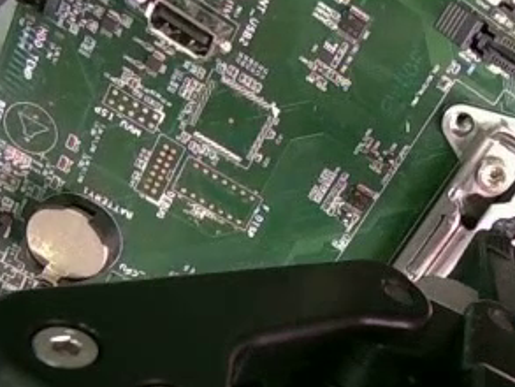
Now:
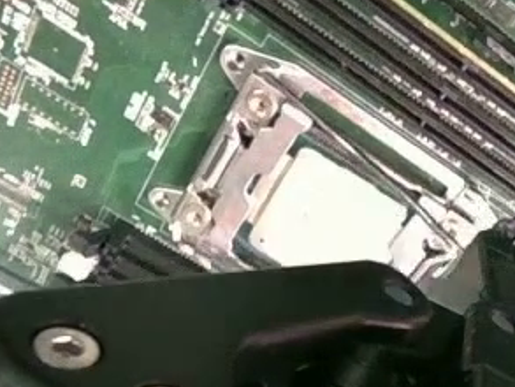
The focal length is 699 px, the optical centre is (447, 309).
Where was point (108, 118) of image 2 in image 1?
[286, 202]
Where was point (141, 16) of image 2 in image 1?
[346, 74]
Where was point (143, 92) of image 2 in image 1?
[335, 167]
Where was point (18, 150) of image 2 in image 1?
[166, 247]
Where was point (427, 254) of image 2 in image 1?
out of view
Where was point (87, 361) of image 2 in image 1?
on the gripper
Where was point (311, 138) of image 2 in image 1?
out of view
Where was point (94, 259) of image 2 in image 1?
hidden
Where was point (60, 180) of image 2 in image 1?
hidden
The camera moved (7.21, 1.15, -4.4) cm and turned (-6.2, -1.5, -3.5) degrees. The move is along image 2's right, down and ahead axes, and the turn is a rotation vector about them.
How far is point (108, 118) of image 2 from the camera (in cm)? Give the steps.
In image 1: (286, 202)
Lens distortion: small
With the camera's turn undone = (286, 202) rotated by (6.2, 1.5, 3.5) degrees = (311, 114)
Shift in x = 311 - 108 = 203 px
Pixels from centre = 311 - 447 = -136 px
Depth = (focal length * move right - pixels from centre * move ahead) / shift = (699 * 7.21 - (-136) * (-4.4)) / 203 = (5039.79 - 598.4) / 203 = 4441.39 / 203 = 21.9 cm
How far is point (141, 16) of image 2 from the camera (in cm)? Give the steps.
In image 1: (346, 74)
Lens distortion: small
With the camera's turn undone = (346, 74) rotated by (6.2, 1.5, 3.5) degrees = (378, -18)
Shift in x = 378 - 141 = 237 px
Pixels from centre = 378 - 447 = -69 px
Depth = (focal length * move right - pixels from centre * move ahead) / shift = (699 * 7.21 - (-69) * (-4.4)) / 237 = (5039.79 - 303.6) / 237 = 4736.19 / 237 = 20.0 cm
